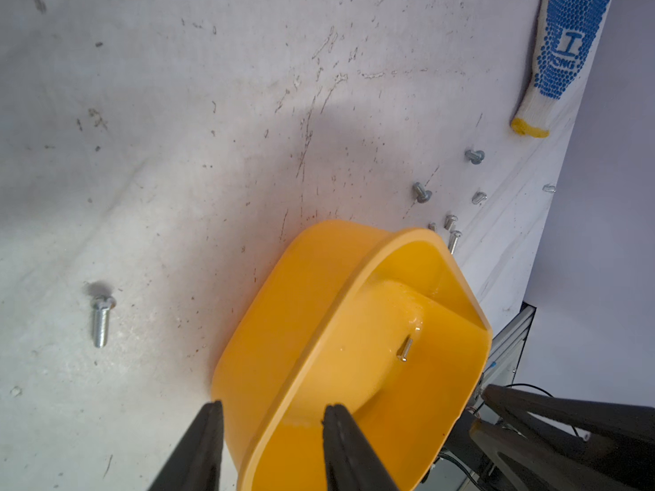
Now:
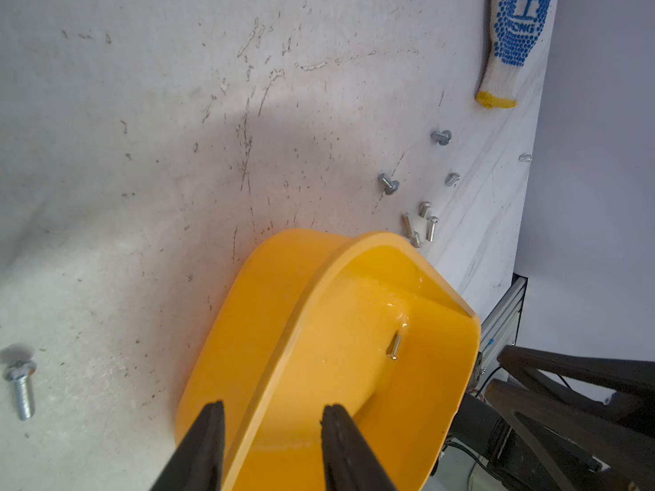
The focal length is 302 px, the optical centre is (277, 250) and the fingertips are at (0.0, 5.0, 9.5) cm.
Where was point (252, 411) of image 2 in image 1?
[291, 381]
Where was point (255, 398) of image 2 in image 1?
[295, 368]
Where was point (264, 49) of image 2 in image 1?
[334, 55]
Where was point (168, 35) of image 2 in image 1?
[260, 32]
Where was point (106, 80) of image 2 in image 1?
[207, 65]
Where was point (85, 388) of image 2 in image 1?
[146, 330]
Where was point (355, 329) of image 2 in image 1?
[372, 325]
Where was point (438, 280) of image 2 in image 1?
[464, 287]
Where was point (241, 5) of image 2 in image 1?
[322, 13]
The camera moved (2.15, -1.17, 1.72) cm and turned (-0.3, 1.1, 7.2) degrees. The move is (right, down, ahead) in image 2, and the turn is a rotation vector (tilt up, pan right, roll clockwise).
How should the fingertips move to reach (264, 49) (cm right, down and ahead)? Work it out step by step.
Same point in image 1: (334, 55)
Lens distortion: small
Corrected for the turn = (334, 55) rotated by (0.3, -1.1, -7.2) degrees = (303, 48)
Parallax in x = 303 − 264 = 39 px
Pixels from centre = 303 − 277 = 26 px
Depth = (focal length × move right − pixels from centre × move ahead) / parallax = (302 × 2.15 − 26 × 1.72) / 39 = (649.3 − 44.72) / 39 = 604.58 / 39 = 15.5 cm
Right of the camera ≈ -0.7 cm
Down from the camera ≈ -9.7 cm
From the fingertips = (right, down, depth) − fingertips = (-0.7, -9.7, 15.5) − (0.0, 5.0, 9.5) = (-0.7, -14.7, 6.0) cm
Between the fingers? no
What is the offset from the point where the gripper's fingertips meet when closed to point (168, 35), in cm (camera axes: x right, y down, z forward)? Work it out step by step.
Same point in image 1: (260, 32)
Lens distortion: small
Corrected for the turn = (260, 32) rotated by (0.3, -1.1, -7.2) degrees = (227, 33)
Parallax in x = 227 − 168 = 59 px
Pixels from centre = 227 − 277 = -50 px
Depth = (focal length × move right − pixels from centre × move ahead) / parallax = (302 × 2.15 − (-50) × 1.72) / 59 = (649.3 − (-86)) / 59 = 735.3 / 59 = 12.5 cm
Right of the camera ≈ -4.5 cm
Down from the camera ≈ -8.4 cm
From the fingertips = (right, down, depth) − fingertips = (-4.5, -8.4, 12.5) − (0.0, 5.0, 9.5) = (-4.5, -13.4, 3.0) cm
Between the fingers? no
